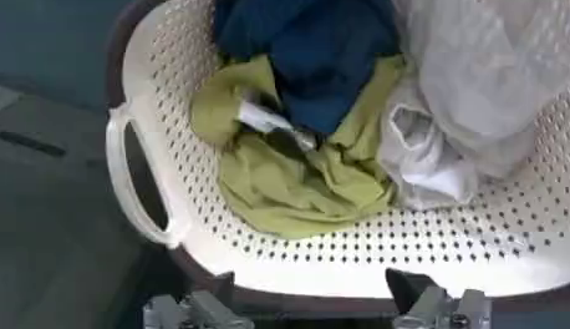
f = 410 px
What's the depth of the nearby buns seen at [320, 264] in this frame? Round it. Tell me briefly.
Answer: I can't find the nearby buns in this picture.
